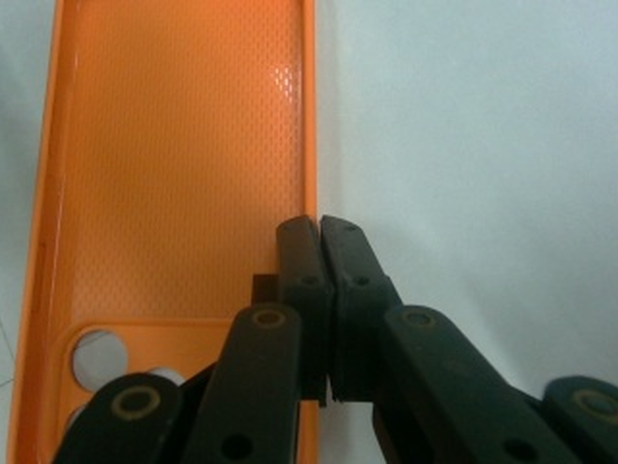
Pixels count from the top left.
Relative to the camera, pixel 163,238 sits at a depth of 4.1 inches.
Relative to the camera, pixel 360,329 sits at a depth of 2.8 inches.
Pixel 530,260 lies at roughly 4.6 inches from the camera.
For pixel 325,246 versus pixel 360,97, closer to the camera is pixel 325,246.
